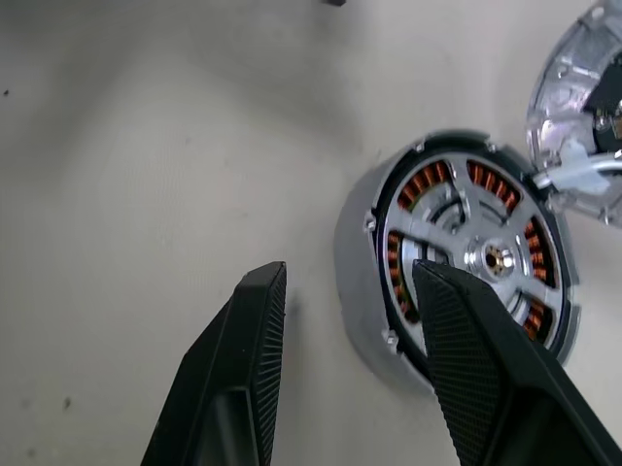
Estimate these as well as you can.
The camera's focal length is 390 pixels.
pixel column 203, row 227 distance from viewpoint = 12.6 cm
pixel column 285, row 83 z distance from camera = 14.9 cm
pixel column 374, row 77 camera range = 16.6 cm
